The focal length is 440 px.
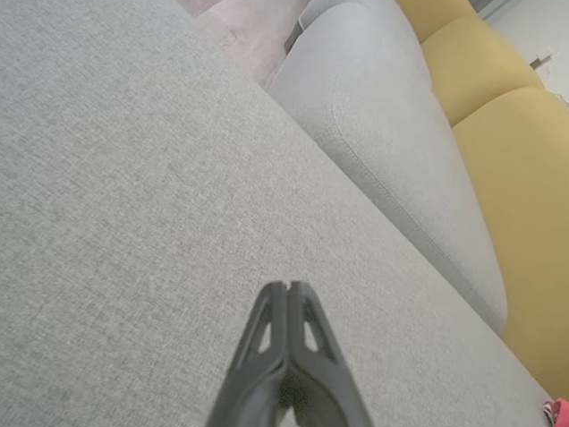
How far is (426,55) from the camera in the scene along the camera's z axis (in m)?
2.444

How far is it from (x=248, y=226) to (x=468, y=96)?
1.717 m

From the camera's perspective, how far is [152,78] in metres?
0.273

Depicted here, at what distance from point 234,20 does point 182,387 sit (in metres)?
1.595

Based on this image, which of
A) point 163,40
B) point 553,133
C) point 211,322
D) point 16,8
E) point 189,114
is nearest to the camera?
point 211,322

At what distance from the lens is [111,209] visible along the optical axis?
19.0cm

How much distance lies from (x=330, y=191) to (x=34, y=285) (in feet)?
0.874

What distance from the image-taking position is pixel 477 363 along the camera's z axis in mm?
396

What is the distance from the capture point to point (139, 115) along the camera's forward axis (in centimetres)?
24.1

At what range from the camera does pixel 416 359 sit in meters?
0.309

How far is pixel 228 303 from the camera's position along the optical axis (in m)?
0.207

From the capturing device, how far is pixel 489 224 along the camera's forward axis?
1.135 meters

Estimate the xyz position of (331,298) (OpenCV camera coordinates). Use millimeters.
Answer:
(29, 54, 271)

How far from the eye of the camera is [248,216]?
10.19 inches

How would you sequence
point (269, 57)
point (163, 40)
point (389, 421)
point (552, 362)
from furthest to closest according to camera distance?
point (269, 57) → point (552, 362) → point (163, 40) → point (389, 421)

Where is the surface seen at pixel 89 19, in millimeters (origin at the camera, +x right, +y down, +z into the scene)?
(-113, -112, 262)

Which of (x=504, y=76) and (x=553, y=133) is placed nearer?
(x=553, y=133)

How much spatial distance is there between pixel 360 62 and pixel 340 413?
0.937 meters

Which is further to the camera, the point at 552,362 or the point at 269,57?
the point at 269,57

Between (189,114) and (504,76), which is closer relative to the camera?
(189,114)

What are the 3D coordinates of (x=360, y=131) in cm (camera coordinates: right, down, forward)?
(11.7, -12.5, 68.6)

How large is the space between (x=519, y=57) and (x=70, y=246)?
2046mm

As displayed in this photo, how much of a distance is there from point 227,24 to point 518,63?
44.05 inches
